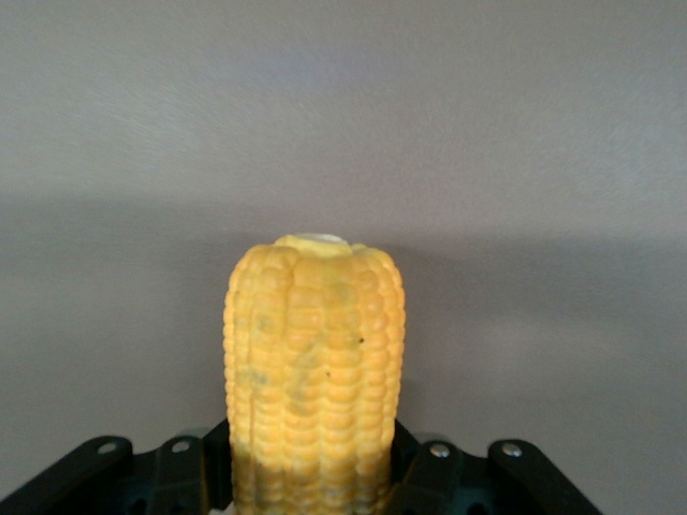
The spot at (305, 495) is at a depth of 0.110 m.
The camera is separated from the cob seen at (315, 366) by 0.105 m.
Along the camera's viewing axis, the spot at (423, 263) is 0.156 m out.
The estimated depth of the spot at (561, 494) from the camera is 0.085 m.
